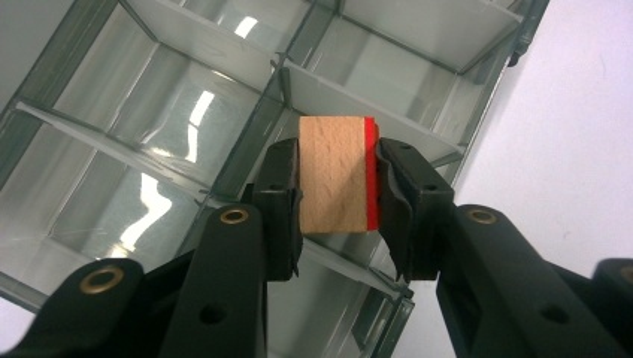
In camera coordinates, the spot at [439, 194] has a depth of 7.1 centimeters.
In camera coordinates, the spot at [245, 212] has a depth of 7.3 centimeters.
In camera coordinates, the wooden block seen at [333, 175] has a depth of 9.1 centimeters.
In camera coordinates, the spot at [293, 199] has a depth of 7.8 centimeters.
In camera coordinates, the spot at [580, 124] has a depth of 14.6 centimeters.
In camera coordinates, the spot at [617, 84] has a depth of 14.9 centimeters.
